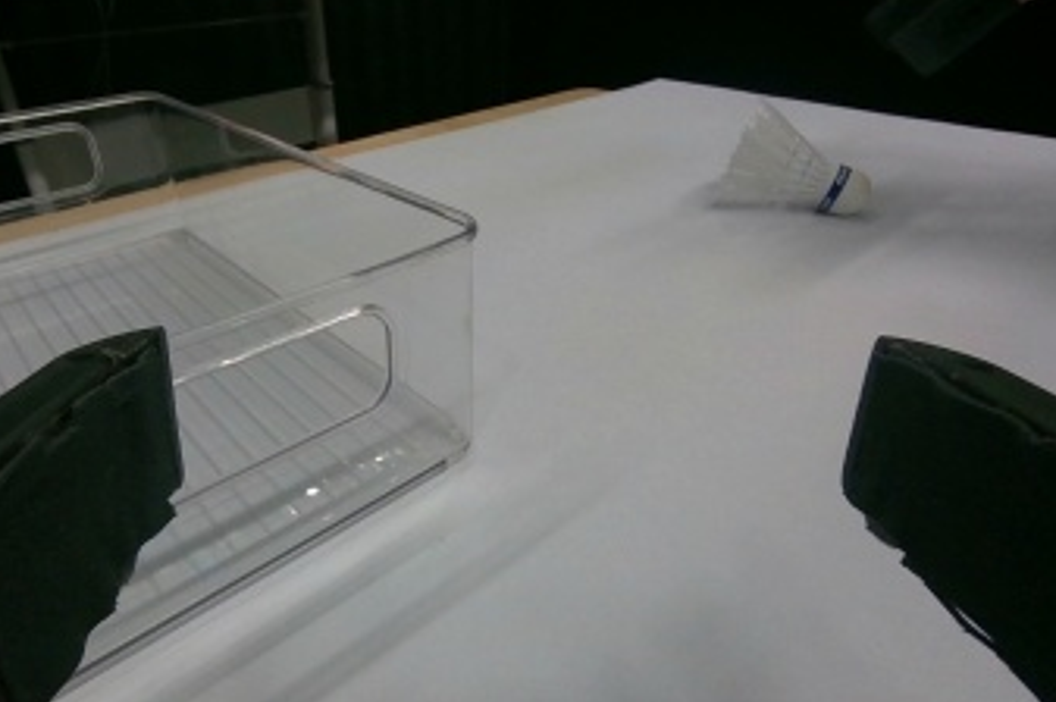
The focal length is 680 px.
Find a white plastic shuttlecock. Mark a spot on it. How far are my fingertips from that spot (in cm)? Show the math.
Where the fingertips would meet: pixel (506, 377), depth ~ 11.4 cm
White plastic shuttlecock: pixel (778, 173), depth ~ 38.6 cm
Forward = object depth - fingertip depth = 38.6 - 11.4 = 27.2 cm
Right of the fingertips ~ 17.9 cm
Down from the fingertips ~ -9.8 cm
Total distance = sqrt(forward**2 + right**2 + down**2) = sqrt(27.2**2 + 17.9**2 + (-9.8)**2) = 34.0 cm
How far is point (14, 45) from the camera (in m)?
1.506
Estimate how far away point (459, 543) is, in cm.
18.9
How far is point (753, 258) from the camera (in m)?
0.342
